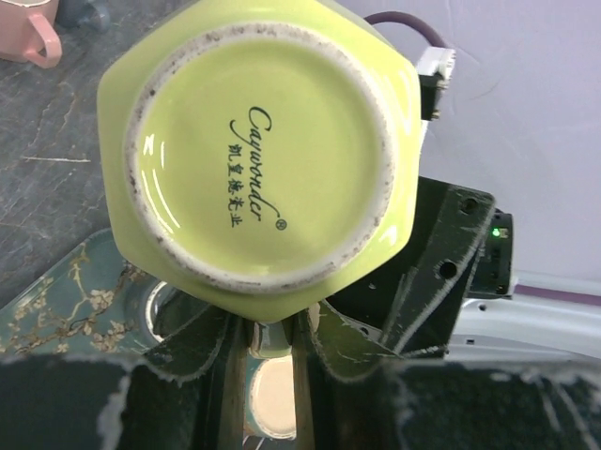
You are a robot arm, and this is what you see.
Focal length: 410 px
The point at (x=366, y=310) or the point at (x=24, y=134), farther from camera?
the point at (x=24, y=134)
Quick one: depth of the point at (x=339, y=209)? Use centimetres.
7.3 cm
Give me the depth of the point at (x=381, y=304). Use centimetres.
22.9 cm
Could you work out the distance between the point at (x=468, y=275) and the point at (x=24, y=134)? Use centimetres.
46.2 cm
